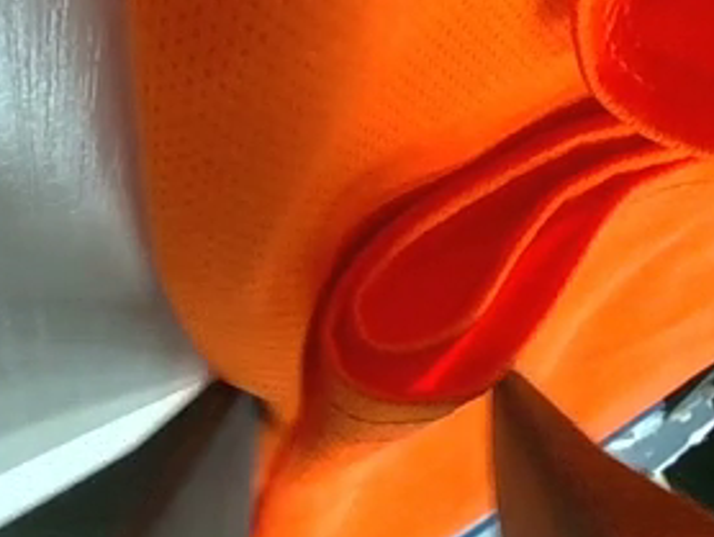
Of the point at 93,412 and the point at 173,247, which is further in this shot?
the point at 93,412

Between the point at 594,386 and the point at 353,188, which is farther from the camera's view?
the point at 594,386

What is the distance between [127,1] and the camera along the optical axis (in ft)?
0.266

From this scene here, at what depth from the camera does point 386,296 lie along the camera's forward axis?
0.443 ft

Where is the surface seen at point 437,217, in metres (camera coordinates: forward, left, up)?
(0.129, -0.010, 0.007)

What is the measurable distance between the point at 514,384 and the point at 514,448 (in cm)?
1.8

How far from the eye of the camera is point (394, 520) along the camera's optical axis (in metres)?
0.254

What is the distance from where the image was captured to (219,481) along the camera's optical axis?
0.376 ft

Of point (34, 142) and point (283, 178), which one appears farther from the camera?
point (283, 178)

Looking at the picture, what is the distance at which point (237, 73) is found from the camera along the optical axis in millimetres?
92

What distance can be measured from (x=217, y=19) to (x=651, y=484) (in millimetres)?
60

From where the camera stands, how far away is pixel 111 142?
0.309 ft

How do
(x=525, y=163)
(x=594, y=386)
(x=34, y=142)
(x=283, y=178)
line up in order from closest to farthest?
(x=34, y=142) < (x=283, y=178) < (x=525, y=163) < (x=594, y=386)

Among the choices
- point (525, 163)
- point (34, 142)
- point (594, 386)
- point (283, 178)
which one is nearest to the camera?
point (34, 142)

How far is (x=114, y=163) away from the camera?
0.317ft

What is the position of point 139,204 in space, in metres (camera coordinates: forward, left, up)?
(0.105, 0.022, 0.007)

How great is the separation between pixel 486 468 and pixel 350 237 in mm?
154

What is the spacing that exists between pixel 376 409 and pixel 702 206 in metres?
0.088

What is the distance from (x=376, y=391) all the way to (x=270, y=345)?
0.052ft

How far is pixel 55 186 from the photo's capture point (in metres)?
0.094

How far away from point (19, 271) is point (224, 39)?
1.29 inches

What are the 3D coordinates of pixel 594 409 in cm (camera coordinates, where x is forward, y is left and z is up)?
(25.5, -6.1, -3.6)

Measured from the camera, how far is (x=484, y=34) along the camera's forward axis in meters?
0.113
